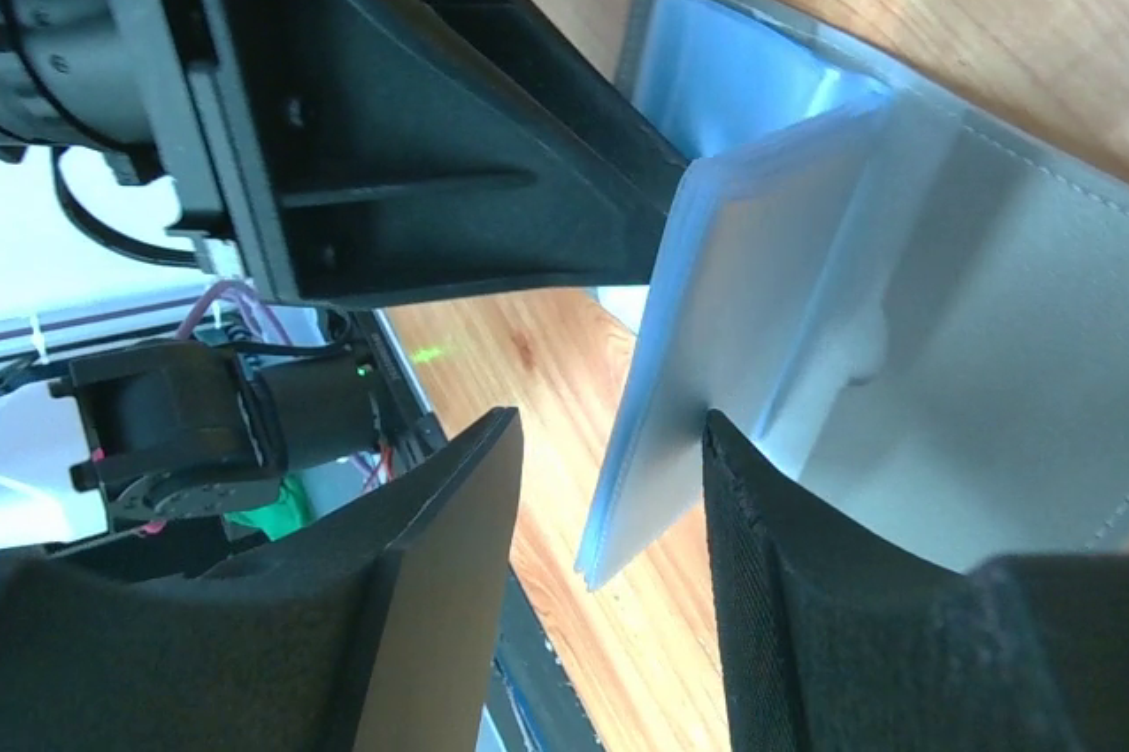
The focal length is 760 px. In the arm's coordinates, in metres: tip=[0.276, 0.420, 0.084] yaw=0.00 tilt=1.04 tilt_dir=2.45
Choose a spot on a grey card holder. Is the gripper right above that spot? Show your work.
Grey card holder: pixel (983, 340)
Where the gripper would land: (777, 371)
Offset right in the picture ~ 0.043 m
Offset up in the picture ~ 0.016 m
Picture right, in the arm's axes = (cos(yaw), sin(yaw)) = (cos(0.00), sin(0.00)) = (1.000, 0.000)
Picture up, in the arm's axes = (-sin(yaw), cos(yaw)) = (0.000, 1.000)
Move = offset right * picture right + offset up * picture up = 0.043 * (1.000, 0.000) + 0.016 * (0.000, 1.000) = (0.043, 0.016) m
Target = tip + move = (0.276, 0.420) + (0.043, 0.016) = (0.319, 0.436) m
Length of the move = sqrt(0.043**2 + 0.016**2) = 0.046 m
Lined up (within 0.02 m)? 0.046 >= 0.02, so no
